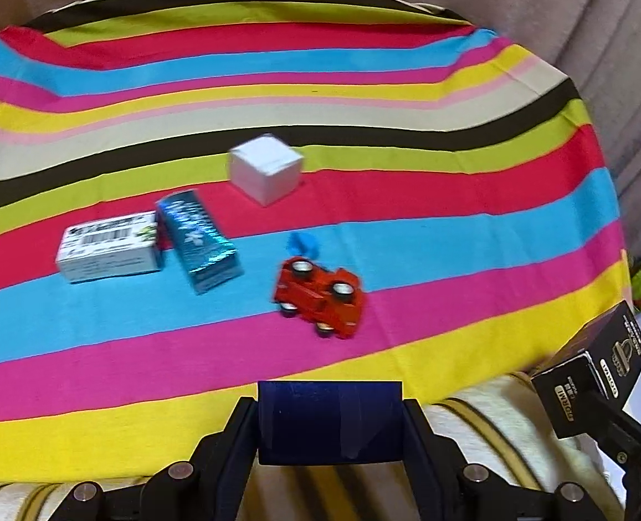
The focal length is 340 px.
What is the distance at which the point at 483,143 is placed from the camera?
1.296 feet

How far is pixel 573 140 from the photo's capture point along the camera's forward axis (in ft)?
1.099

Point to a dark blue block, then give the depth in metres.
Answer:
[329, 420], 0.096 metres

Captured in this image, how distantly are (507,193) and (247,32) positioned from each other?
0.458m

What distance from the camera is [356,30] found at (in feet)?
1.653

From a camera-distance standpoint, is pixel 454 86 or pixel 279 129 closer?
pixel 279 129

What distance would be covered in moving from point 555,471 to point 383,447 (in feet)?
0.352

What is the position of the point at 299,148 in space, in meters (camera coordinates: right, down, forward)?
(-0.021, -0.111, 0.324)

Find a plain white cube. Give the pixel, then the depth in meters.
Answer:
(265, 167), 0.244 meters

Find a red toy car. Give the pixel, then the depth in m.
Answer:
[321,295], 0.190 m

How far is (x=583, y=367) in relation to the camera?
107mm

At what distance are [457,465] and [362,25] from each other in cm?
64.1

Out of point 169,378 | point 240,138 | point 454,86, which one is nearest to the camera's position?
point 169,378

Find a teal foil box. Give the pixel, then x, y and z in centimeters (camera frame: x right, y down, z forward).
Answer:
(198, 240), at (-7.4, -1.4, 20.0)

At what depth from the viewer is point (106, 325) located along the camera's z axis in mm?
183

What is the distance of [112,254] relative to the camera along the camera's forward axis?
18.9 cm

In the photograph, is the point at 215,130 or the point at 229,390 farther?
the point at 215,130

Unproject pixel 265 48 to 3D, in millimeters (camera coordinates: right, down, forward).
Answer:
(-88, -347, 471)

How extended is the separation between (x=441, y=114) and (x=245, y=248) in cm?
36.4

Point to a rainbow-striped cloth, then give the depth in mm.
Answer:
(388, 100), 443 mm

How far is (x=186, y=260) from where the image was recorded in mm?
192

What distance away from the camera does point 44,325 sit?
0.568 ft

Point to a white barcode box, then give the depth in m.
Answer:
(111, 249), 0.188 m
